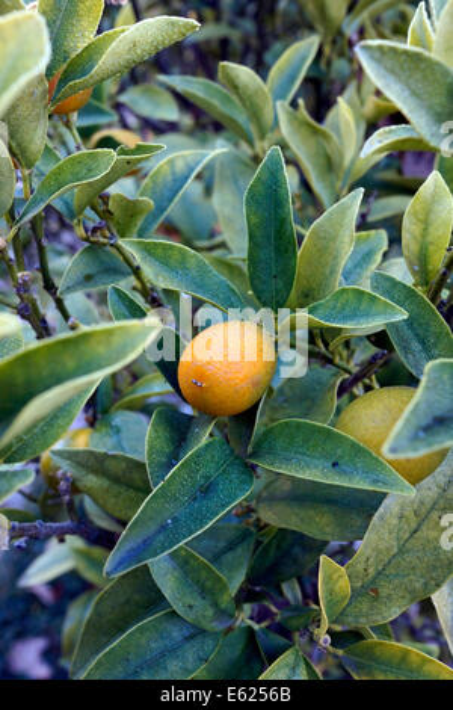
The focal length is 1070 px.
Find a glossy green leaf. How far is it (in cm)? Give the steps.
Position in the image: (323, 456)
Endpoints: (258, 438), (412, 488)
Span in pixels = sqrt((412 - 258)**2 + (488 - 438)**2) = 162 px
Real span ~ 4.6 cm
Distance from the camera = focal length * real span / span in pixels = 1070 * 4.6 / 162 = 30.4 cm
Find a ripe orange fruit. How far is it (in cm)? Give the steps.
Position in the image: (379, 426)
Endpoints: (358, 398), (428, 475)
Span in pixels = sqrt((428 - 358)**2 + (475 - 398)**2) = 104 px
Real span ~ 3.1 cm
Distance from the camera = focal length * real span / span in pixels = 1070 * 3.1 / 104 = 31.9 cm
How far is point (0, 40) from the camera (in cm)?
23.8
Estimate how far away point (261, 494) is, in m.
0.364
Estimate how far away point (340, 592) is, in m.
0.327
